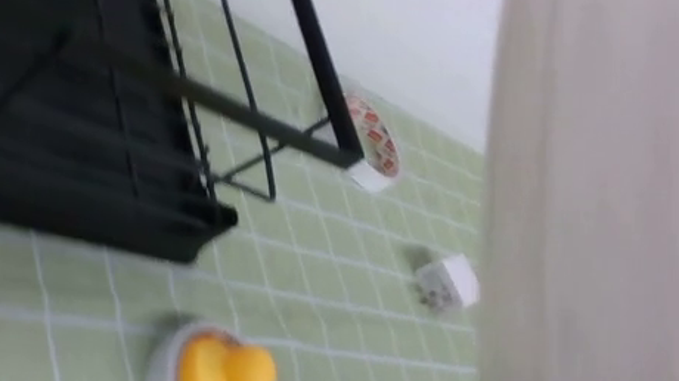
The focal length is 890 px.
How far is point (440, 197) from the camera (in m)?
0.93
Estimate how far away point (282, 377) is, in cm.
57.0
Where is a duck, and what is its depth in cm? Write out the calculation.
Location: (223, 375)
Endpoints: (179, 378), (275, 378)
Span in the image = 275 − 179 = 96 px
Actual span ≈ 5.0 cm
Distance from the camera = focal length × actual span ÷ span in the image = 890 × 5.0 ÷ 96 = 46.4 cm
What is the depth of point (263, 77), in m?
0.76
